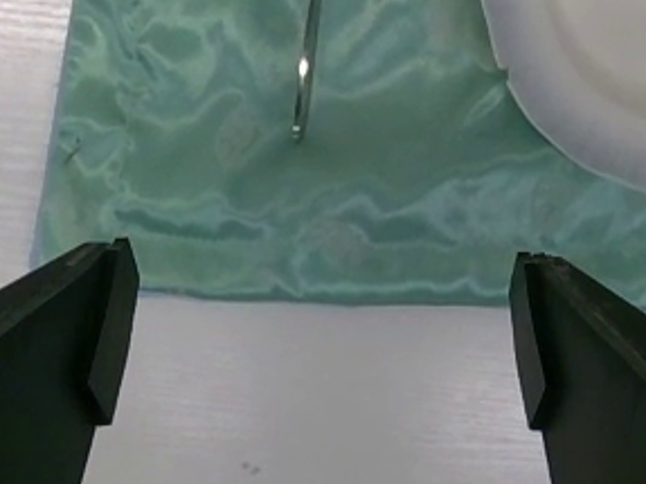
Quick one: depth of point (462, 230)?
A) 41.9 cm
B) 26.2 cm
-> A)
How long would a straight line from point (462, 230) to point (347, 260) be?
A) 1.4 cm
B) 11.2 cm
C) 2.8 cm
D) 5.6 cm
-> D)
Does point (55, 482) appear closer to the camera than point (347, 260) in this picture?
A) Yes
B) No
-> A)
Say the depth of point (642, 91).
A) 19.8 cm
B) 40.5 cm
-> B)
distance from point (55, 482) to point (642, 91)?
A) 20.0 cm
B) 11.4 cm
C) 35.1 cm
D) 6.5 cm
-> C)
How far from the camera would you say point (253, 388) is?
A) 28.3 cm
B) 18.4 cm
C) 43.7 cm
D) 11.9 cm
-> C)
